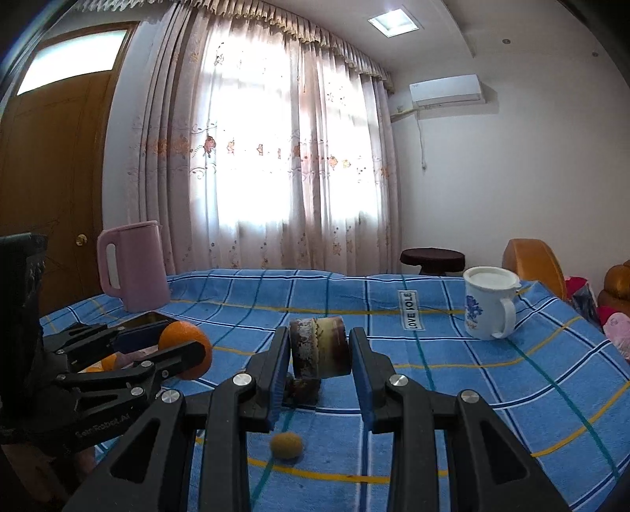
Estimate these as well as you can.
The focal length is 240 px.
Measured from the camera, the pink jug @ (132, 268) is 452 mm away.
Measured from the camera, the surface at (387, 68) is 2022 mm away.
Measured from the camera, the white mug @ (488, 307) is 287 mm away.
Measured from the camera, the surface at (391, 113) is 2237 mm away.
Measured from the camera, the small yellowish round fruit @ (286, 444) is 153 mm away.
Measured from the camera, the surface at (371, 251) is 2195 mm away.
